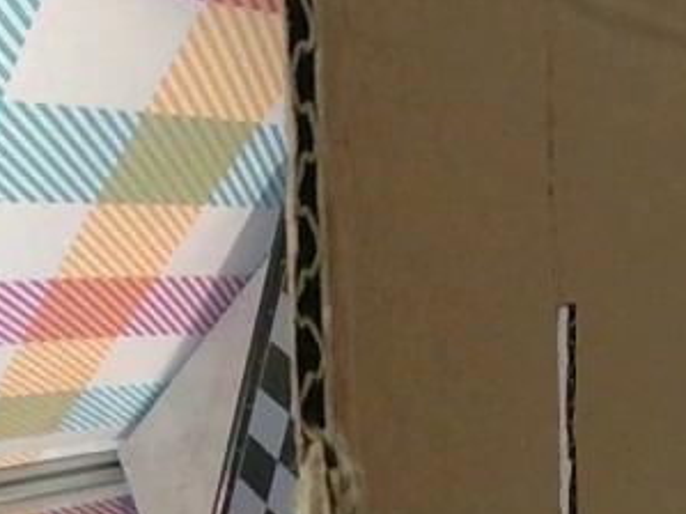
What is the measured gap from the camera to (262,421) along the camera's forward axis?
668 mm

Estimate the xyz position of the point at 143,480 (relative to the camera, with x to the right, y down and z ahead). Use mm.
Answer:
(-202, 226, 895)

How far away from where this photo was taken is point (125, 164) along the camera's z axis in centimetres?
57.7

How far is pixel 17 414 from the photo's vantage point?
802 mm

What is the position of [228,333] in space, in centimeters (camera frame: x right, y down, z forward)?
(-9.9, 6.7, 77.4)

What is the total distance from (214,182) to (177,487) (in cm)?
35.0

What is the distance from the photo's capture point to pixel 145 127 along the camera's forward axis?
0.56m

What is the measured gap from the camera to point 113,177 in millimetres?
584

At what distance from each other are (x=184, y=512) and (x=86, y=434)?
0.455 ft

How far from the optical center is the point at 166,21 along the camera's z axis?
490mm

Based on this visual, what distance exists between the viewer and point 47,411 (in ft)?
2.69

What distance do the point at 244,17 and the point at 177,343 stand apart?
1.251 ft

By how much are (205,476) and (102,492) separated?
207mm

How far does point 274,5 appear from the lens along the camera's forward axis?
514 millimetres

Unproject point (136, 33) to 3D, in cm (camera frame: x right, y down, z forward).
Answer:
(-11.2, -12.1, 48.8)

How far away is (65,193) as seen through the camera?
0.58 metres

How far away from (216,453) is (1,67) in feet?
1.42
